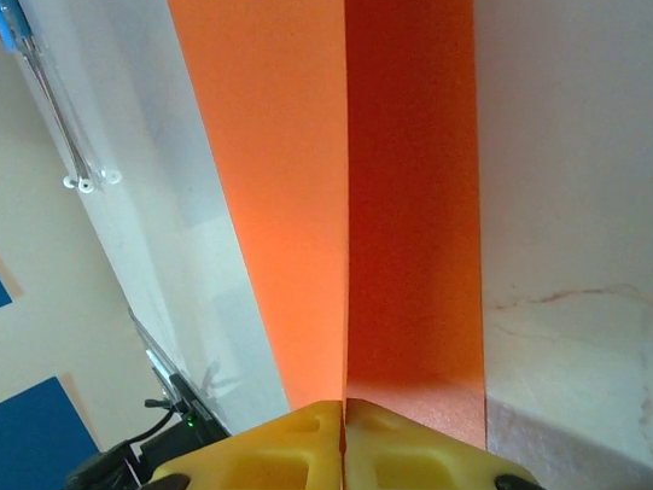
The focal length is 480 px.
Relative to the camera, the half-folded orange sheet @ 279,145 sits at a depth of ten centimetres.
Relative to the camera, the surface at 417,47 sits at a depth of six centimetres.
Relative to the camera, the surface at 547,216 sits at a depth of seven centimetres.
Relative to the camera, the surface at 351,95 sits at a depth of seven centimetres.
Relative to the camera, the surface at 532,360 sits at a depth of eight centimetres.
